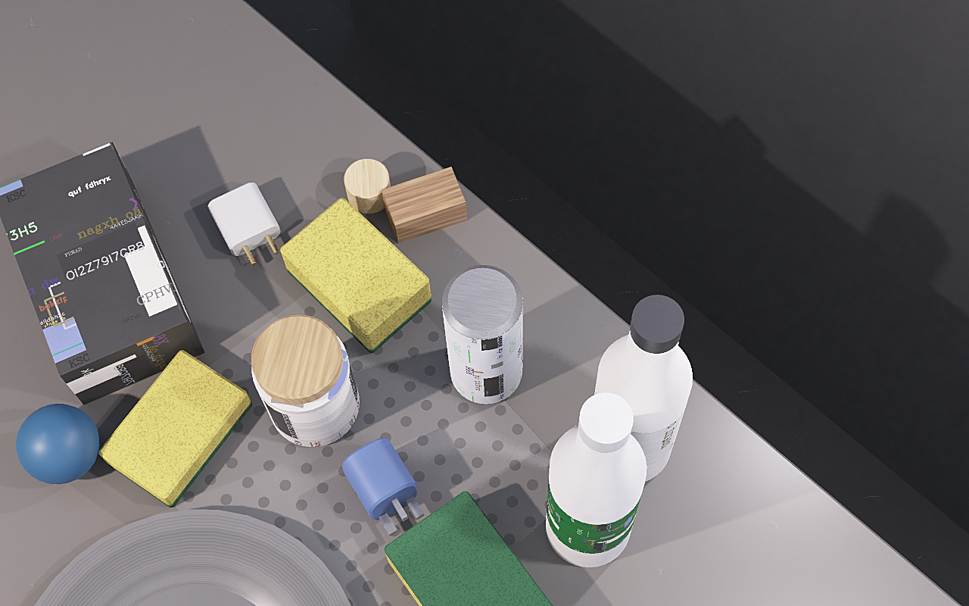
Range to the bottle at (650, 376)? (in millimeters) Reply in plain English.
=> About 868 millimetres.
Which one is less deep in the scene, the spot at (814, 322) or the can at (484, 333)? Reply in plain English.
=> Should be the can at (484, 333).
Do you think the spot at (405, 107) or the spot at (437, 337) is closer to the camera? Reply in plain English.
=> Closer: the spot at (437, 337)
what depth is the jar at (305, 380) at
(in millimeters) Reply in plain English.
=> Maybe 953 millimetres.
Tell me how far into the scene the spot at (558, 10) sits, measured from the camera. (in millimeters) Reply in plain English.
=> The spot at (558, 10) sits about 1512 millimetres away.
